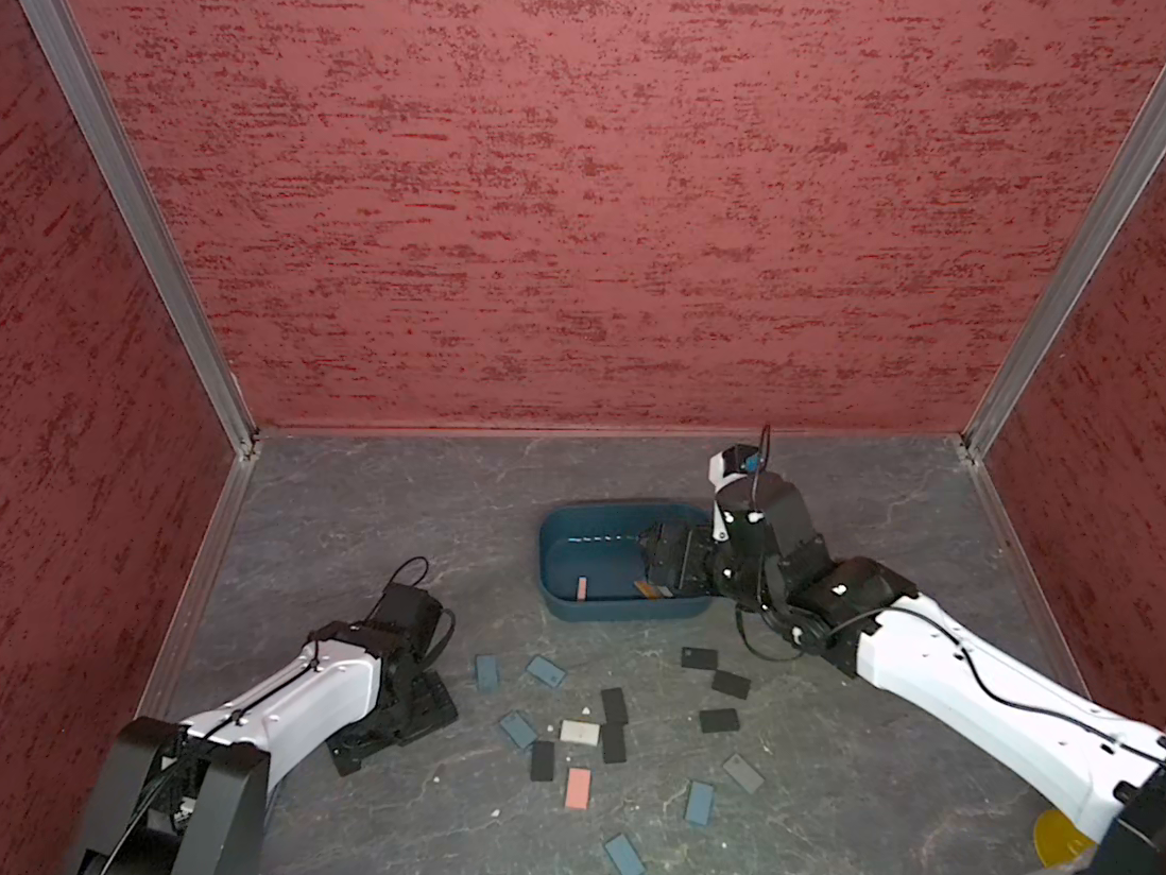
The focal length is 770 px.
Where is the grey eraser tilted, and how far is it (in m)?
(735, 766), 0.891 m
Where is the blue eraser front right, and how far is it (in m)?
(701, 796), 0.866 m
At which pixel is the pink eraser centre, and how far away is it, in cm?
(579, 779), 88.1 cm
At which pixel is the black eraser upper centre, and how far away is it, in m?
(613, 699), 0.948 m
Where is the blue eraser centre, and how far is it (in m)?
(518, 731), 0.917 m
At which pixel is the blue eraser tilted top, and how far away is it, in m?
(544, 669), 0.969 m
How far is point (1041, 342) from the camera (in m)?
1.103
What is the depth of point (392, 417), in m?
1.241
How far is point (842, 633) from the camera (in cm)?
55.8
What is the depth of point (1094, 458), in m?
1.001
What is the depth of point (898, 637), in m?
0.543
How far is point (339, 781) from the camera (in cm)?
88.4
